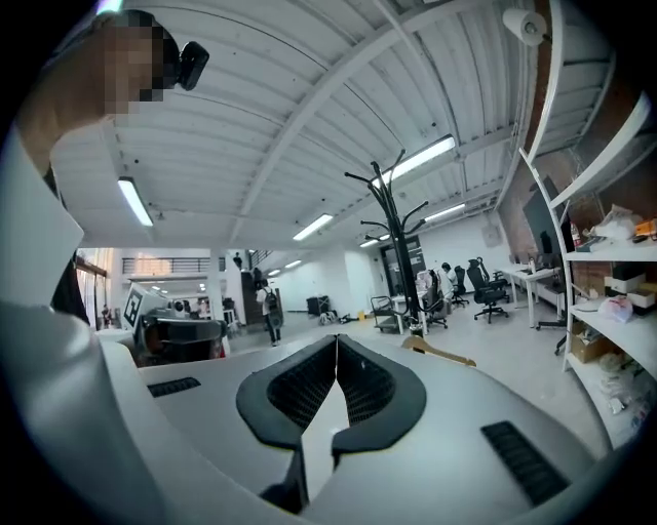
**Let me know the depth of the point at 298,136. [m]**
About 1.48 metres.

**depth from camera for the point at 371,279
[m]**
Close to 4.97 metres.

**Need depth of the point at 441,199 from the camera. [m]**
Depth: 3.46 metres.

